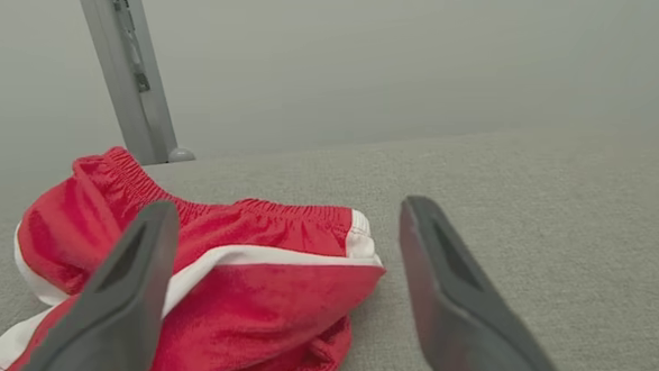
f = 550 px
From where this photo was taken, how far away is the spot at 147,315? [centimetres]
approx. 8.3 centimetres
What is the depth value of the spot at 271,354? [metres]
approx. 0.230 metres
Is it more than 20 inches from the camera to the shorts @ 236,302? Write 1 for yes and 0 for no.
0
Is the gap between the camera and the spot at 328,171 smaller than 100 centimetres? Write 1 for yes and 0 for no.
1
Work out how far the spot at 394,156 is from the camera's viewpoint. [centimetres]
approx. 47.0 centimetres
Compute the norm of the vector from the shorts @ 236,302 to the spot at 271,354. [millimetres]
approx. 26 millimetres
